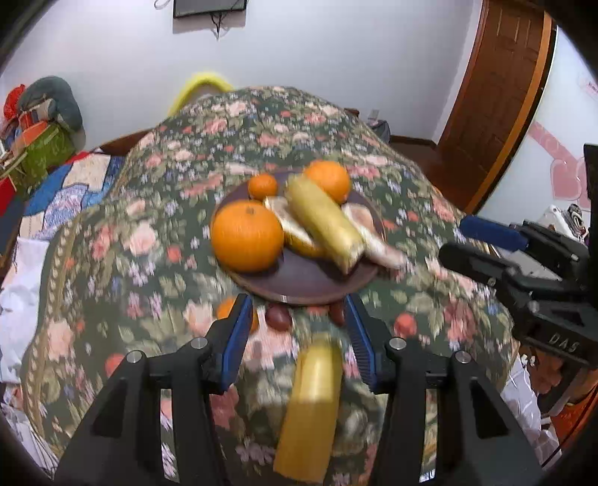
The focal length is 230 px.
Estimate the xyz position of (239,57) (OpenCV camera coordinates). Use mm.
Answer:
(-354, -1067, 990)

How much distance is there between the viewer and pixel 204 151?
42.3 centimetres

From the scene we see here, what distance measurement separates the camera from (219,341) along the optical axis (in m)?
0.078

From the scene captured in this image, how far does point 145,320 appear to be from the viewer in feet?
0.524

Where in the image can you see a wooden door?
(497,93)

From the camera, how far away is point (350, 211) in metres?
0.251

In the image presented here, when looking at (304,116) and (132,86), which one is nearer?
(304,116)

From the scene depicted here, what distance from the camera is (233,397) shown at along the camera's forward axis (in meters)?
0.136

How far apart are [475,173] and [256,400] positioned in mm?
2240

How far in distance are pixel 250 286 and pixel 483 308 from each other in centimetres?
28.5

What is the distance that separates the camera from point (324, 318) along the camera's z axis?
19.3cm

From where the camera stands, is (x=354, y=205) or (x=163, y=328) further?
(x=354, y=205)

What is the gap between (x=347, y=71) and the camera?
1.239 meters

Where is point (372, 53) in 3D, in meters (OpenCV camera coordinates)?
(0.510, -1.308, 1.147)

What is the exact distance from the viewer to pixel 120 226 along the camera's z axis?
8.71 inches

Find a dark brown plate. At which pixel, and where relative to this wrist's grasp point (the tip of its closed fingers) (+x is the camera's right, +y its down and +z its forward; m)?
(299, 276), offset (0.000, 0.000, 0.090)

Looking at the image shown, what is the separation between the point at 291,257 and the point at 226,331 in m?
0.153

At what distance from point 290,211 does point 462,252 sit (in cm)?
18.2

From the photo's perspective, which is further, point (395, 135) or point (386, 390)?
point (395, 135)
